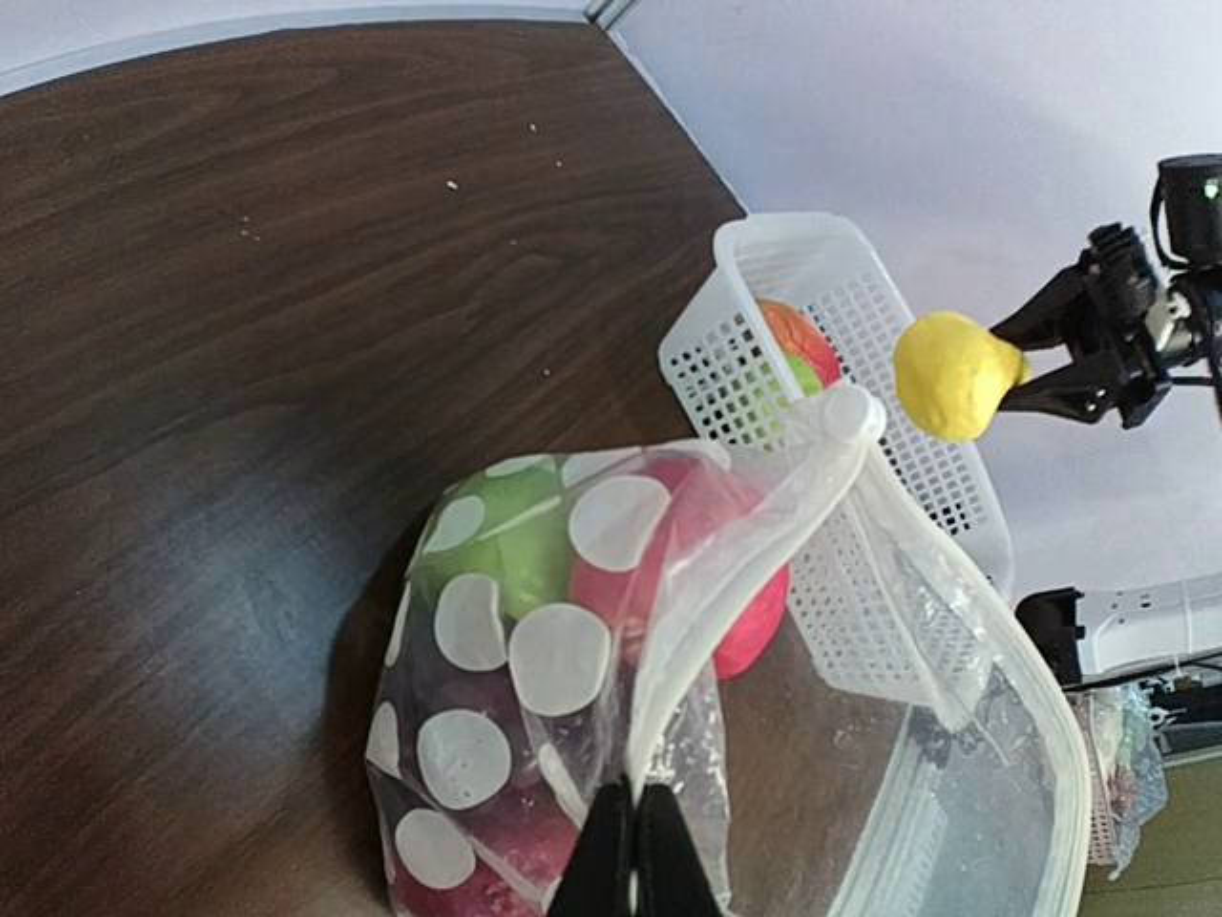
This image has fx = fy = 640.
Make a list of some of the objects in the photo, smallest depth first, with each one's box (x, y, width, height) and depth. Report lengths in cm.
- red fruit: [454, 783, 125, 109]; 16.3 cm
- green fruit: [411, 457, 162, 162]; 20.2 cm
- white plastic basket: [659, 214, 355, 386]; 37.3 cm
- green fruit: [785, 353, 38, 42]; 41.8 cm
- red fruit: [758, 300, 84, 90]; 47.3 cm

